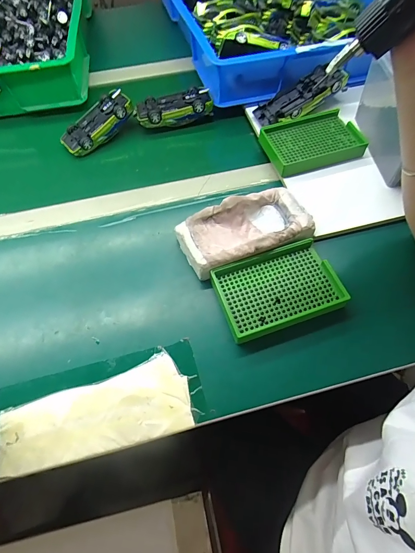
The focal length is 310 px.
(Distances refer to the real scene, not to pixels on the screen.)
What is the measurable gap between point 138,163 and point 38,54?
0.906 ft

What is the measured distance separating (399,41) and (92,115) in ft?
1.507

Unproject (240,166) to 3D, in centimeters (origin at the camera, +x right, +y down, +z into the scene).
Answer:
(5.1, -17.2, 48.7)

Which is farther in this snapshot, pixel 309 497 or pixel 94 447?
pixel 309 497

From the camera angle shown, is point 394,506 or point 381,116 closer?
point 394,506

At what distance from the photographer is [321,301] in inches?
14.15

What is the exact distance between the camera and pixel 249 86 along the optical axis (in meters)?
0.516

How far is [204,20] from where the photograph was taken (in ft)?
1.823

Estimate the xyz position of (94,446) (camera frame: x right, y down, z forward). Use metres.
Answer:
(-0.109, 0.165, 0.302)

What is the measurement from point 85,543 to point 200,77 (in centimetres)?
81.9

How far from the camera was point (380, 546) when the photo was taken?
22.3 centimetres

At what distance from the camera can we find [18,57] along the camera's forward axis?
1.935ft

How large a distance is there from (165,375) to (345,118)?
1.695 ft

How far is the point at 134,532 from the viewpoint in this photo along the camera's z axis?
0.464 m

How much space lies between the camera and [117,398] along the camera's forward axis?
32.3 cm

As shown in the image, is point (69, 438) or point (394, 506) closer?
point (394, 506)

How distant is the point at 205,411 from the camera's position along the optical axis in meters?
0.317

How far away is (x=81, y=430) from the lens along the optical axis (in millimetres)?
308

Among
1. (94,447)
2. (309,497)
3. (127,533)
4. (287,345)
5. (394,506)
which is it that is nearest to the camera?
(394,506)

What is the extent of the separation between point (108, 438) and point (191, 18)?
0.685m

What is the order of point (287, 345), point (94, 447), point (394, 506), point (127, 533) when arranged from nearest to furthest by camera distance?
point (394, 506)
point (94, 447)
point (287, 345)
point (127, 533)

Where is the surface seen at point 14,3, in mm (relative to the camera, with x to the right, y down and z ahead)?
(-368, -522, 597)

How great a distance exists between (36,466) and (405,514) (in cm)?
30.3
